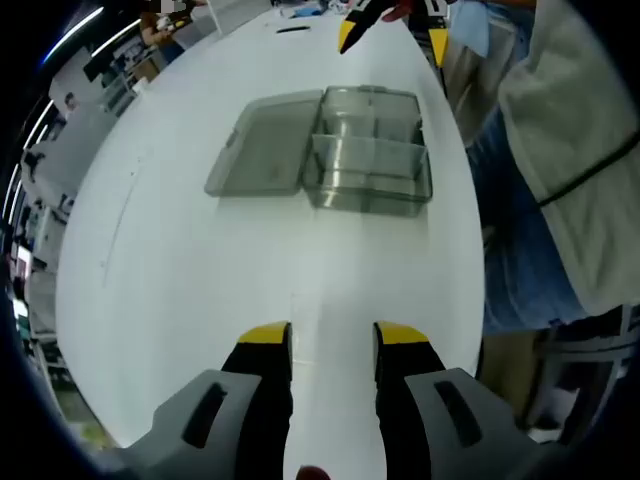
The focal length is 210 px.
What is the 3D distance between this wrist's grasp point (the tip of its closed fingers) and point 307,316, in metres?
0.069

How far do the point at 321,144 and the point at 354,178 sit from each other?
2.18 inches

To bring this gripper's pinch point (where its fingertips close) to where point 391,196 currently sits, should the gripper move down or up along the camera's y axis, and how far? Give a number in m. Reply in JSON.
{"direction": "up", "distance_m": 0.080}

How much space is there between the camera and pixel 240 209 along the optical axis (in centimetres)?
23.0

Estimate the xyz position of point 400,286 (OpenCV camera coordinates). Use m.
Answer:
(0.067, 0.051, 0.188)

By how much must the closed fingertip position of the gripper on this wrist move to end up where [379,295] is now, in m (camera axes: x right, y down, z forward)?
(0.049, 0.008, 0.063)

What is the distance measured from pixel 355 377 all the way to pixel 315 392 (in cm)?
4.1

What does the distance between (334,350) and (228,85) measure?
1.698ft

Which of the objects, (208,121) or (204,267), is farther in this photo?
(208,121)

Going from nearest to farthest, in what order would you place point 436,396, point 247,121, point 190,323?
1. point 436,396
2. point 190,323
3. point 247,121

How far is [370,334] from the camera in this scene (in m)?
0.175

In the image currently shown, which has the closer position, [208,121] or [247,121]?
[247,121]

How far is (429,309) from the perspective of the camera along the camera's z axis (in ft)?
0.582

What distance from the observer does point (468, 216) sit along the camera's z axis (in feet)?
0.673

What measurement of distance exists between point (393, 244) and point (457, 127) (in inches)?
8.84

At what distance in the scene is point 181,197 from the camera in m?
0.247

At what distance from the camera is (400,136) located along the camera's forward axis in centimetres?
23.1

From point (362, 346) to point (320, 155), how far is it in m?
0.195

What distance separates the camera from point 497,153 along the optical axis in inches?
10.60

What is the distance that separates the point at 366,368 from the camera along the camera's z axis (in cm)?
16.4

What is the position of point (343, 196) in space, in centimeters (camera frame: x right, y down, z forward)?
(1.2, -3.1, 18.2)

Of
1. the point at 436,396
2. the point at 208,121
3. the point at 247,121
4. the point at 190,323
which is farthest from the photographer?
the point at 208,121

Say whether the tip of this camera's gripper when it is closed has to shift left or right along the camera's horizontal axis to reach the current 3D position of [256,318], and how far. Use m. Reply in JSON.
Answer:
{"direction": "left", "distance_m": 0.069}

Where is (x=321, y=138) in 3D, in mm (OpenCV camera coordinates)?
(-8, -90, 190)

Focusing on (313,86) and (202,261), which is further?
(313,86)

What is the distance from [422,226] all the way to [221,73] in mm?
585

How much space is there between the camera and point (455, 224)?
20.4cm
